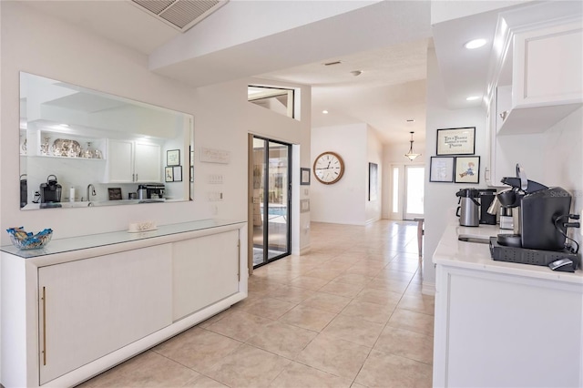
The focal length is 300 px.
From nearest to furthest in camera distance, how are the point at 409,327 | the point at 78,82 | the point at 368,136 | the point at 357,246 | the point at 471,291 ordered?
the point at 471,291 → the point at 78,82 → the point at 409,327 → the point at 357,246 → the point at 368,136

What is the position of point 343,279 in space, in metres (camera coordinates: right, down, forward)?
(0.69, 1.12, 3.98)

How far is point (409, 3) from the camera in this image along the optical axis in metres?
1.63

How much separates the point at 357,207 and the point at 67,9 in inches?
306

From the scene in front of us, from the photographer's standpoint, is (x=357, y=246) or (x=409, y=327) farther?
(x=357, y=246)

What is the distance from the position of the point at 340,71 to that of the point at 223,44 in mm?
2713

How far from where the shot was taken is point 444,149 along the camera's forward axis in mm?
3486

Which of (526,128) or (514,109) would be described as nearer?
(514,109)

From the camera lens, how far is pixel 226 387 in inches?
73.0

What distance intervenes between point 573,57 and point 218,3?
6.96 ft

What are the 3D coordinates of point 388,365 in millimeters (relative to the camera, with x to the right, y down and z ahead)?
(672, 1190, 2090)

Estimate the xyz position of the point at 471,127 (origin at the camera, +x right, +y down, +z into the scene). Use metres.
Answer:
(2.03, -0.75, 3.40)

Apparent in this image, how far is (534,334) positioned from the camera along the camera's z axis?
136cm

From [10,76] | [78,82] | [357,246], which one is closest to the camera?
[10,76]

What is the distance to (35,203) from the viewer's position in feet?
6.57

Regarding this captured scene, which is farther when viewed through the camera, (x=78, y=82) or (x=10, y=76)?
(x=78, y=82)

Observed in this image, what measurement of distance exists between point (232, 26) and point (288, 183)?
329 centimetres

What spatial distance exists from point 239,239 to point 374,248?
3579 millimetres

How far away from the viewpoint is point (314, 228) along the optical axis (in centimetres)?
838

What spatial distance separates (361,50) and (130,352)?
2709 millimetres

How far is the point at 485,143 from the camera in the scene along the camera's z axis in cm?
327

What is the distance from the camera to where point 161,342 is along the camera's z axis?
2369mm

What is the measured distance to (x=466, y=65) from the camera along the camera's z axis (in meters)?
2.21
